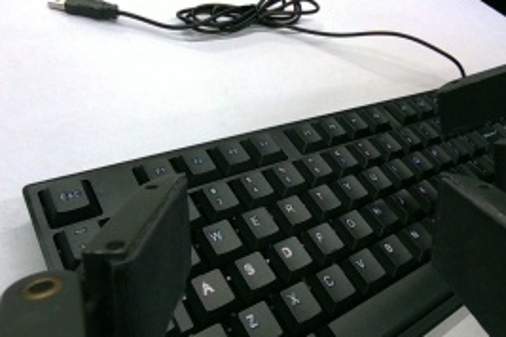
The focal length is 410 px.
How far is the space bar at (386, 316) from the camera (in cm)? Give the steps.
Real size ≈ 1.7 cm
Edges: (373, 296), (397, 334)
Size in the image = sqrt((397 - 373)^2 + (334 - 296)^2) = 45 px
Depth = focal length * real size / size in the image = 410 * 1.7 / 45 = 15.5 cm
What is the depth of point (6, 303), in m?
0.065
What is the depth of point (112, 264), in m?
0.068
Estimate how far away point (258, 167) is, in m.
0.208
